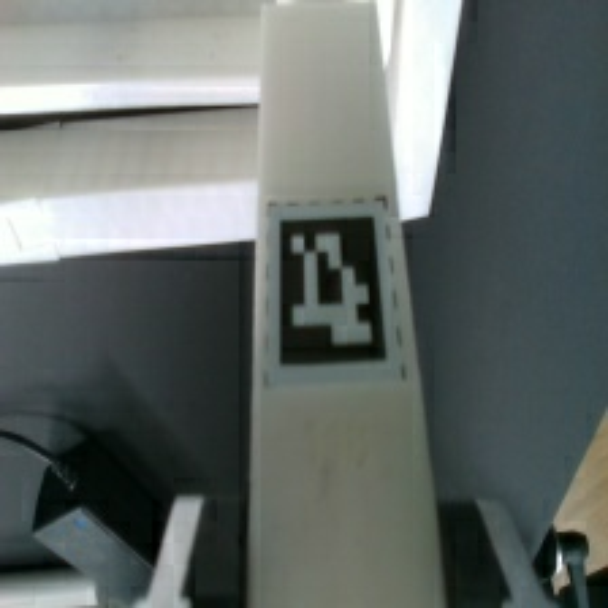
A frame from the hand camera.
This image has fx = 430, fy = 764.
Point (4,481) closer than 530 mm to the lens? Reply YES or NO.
YES
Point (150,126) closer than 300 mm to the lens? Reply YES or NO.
YES
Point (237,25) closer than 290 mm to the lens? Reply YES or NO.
YES
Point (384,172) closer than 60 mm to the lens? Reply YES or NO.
NO
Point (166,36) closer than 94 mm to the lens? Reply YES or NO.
NO
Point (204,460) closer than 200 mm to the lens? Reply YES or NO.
NO
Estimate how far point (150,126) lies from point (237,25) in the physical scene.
50 mm
